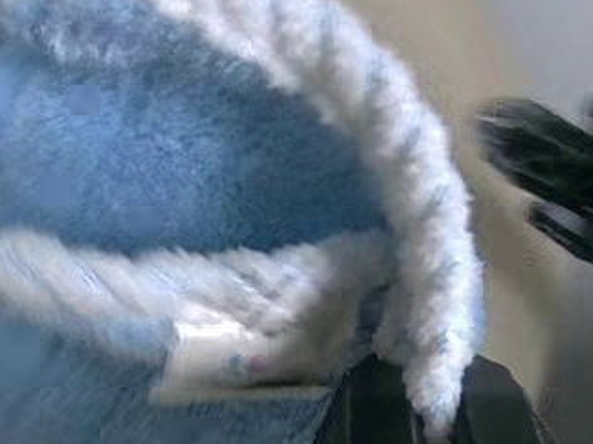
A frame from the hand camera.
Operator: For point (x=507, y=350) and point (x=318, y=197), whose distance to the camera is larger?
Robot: point (x=507, y=350)
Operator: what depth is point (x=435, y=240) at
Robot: roughly 0.083m
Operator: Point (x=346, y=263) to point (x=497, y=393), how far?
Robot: roughly 0.029m
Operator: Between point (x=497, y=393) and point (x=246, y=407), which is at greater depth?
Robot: point (x=246, y=407)
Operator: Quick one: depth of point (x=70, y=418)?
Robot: roughly 0.099m
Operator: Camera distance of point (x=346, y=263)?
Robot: roughly 0.095m
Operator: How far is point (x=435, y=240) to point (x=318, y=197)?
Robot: roughly 0.021m
